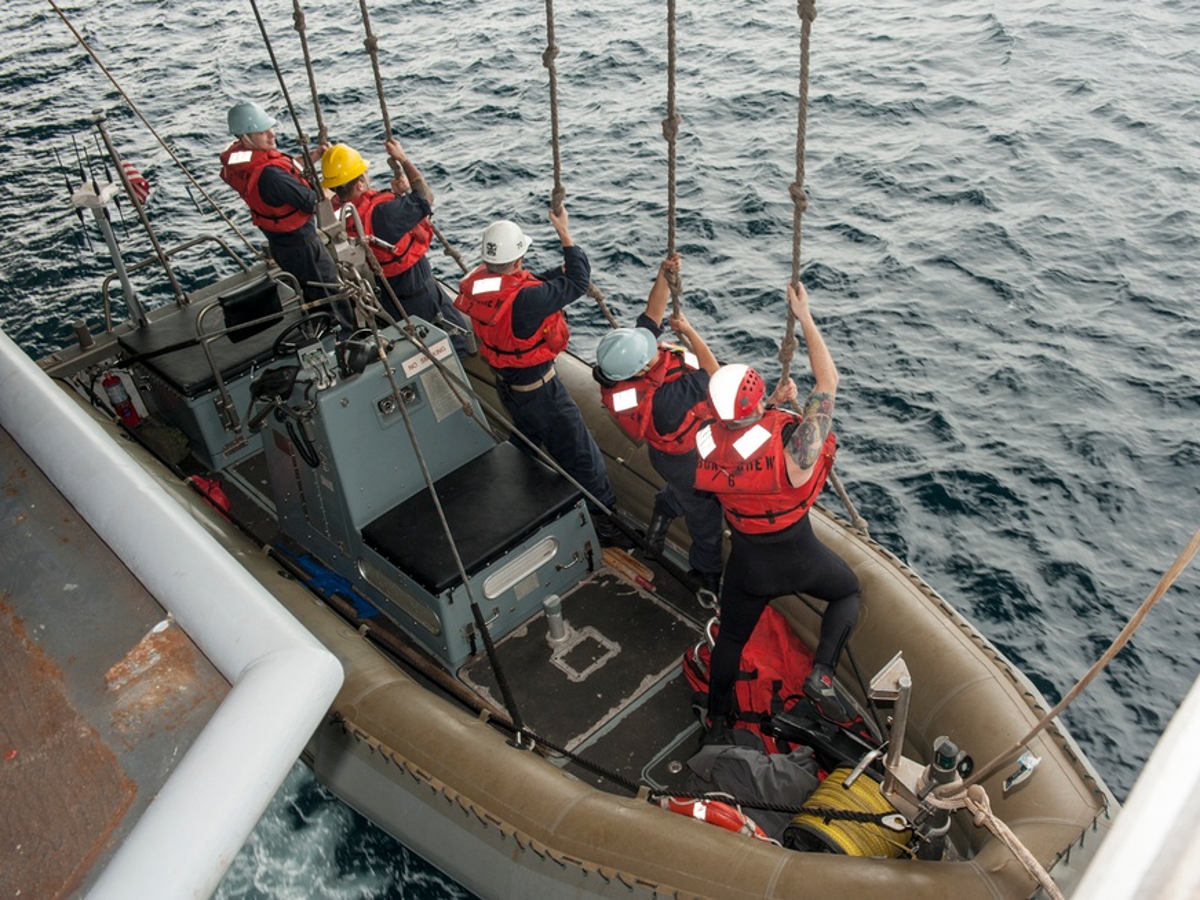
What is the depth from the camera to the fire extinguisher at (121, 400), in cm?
736.3
